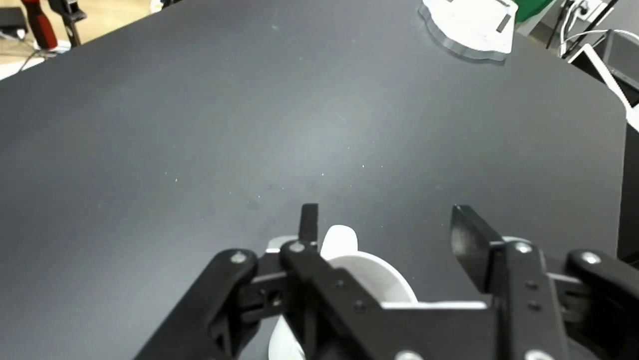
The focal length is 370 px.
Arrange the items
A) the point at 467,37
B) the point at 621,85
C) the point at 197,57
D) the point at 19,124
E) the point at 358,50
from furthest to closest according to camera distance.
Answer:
1. the point at 621,85
2. the point at 467,37
3. the point at 358,50
4. the point at 197,57
5. the point at 19,124

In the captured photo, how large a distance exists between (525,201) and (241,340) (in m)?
0.483

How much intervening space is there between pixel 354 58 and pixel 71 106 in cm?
37.3

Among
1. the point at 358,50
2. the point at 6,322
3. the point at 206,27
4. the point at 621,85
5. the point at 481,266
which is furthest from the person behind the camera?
the point at 621,85

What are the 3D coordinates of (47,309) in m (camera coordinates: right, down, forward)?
(-0.210, 0.097, 0.282)

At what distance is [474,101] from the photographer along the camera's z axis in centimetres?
58.2

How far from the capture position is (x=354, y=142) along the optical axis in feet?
1.515

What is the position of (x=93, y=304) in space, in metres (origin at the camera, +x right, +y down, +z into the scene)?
(-0.181, 0.097, 0.291)

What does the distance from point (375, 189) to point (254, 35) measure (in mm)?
282

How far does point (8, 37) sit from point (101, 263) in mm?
1369

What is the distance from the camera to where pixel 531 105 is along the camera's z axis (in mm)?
621

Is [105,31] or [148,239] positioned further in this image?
[105,31]

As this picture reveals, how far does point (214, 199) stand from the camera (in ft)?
1.204

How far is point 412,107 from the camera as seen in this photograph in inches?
20.91

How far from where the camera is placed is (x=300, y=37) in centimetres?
54.7

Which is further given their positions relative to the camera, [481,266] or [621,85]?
[621,85]

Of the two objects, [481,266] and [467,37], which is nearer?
[481,266]

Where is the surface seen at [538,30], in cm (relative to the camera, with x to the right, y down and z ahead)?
(152.2, -106.3, 257.0)

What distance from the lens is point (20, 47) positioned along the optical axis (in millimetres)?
1243

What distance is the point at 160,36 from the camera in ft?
1.537

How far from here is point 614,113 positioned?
68.7 cm

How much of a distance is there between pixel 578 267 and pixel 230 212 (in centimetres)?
30.2

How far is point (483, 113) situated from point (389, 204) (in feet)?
0.874
